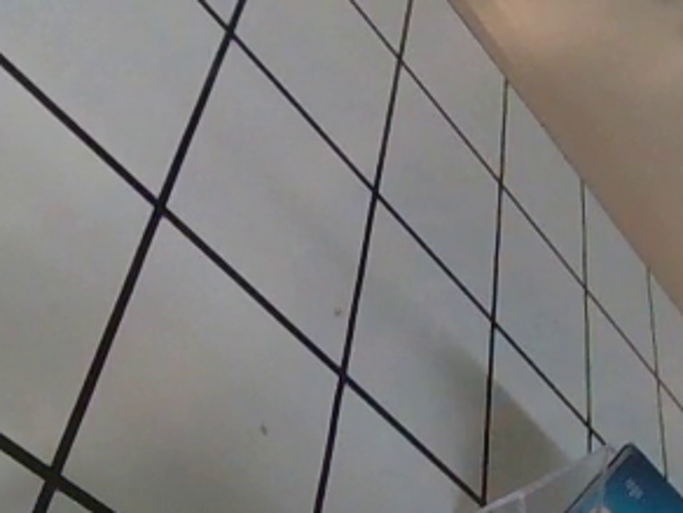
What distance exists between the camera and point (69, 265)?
25.7 centimetres

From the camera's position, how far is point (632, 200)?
696 mm

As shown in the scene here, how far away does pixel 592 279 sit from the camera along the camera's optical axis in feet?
1.974

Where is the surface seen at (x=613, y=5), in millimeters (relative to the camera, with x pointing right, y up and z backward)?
(167, 155, -595)

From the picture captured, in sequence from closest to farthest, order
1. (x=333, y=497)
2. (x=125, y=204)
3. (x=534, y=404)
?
(x=125, y=204) < (x=333, y=497) < (x=534, y=404)

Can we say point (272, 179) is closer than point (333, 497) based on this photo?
No

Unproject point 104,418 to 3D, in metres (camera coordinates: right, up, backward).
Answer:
(-0.066, -0.045, -0.250)

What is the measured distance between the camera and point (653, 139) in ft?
2.184

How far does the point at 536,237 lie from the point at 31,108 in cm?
35.2

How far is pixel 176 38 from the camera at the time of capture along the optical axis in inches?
13.16

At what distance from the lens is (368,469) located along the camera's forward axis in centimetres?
34.3

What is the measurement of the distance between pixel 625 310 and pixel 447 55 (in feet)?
0.717

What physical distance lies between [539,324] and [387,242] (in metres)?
0.140

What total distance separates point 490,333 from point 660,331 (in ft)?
0.874

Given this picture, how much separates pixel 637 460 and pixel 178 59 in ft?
0.745

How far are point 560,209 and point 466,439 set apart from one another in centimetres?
23.2

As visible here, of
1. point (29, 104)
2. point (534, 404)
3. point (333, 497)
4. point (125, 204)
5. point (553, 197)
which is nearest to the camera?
point (29, 104)

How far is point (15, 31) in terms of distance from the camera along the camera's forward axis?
26.9 centimetres

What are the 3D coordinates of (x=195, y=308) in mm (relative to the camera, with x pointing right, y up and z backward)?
(-47, -16, -294)

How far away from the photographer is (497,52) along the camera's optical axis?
0.599 metres

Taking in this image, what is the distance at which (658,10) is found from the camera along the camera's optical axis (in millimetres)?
596

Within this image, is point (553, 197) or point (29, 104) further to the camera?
point (553, 197)

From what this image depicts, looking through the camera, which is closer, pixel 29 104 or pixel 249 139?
pixel 29 104
